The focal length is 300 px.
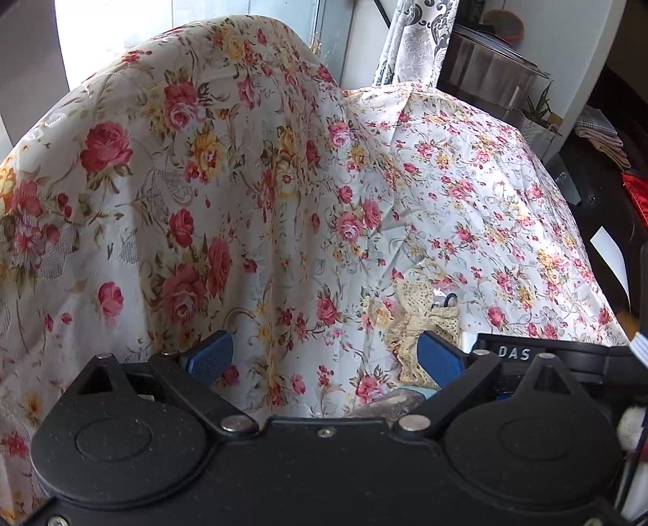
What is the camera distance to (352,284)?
268 mm

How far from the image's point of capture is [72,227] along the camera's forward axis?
0.269 feet

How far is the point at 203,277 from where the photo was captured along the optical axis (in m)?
0.139

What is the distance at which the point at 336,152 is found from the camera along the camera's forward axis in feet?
0.912

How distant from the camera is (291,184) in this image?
0.209 meters

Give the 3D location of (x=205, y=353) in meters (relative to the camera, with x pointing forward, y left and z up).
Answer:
(0.099, 0.043, -0.032)

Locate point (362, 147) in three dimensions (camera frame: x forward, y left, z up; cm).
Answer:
(28.9, -3.6, 11.9)

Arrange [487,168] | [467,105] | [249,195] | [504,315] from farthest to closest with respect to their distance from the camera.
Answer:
[467,105], [487,168], [504,315], [249,195]

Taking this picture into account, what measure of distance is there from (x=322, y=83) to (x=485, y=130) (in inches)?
13.29

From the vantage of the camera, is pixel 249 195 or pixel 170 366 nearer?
pixel 170 366

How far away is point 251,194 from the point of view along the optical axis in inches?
6.76

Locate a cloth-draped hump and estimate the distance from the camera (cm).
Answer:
(161, 121), 11.5 cm

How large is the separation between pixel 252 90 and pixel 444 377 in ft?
0.649

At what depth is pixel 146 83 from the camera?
0.341 ft

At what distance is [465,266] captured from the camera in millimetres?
303

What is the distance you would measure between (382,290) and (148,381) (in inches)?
8.81

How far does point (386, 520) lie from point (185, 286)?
0.124 metres

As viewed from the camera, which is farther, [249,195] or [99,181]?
[249,195]
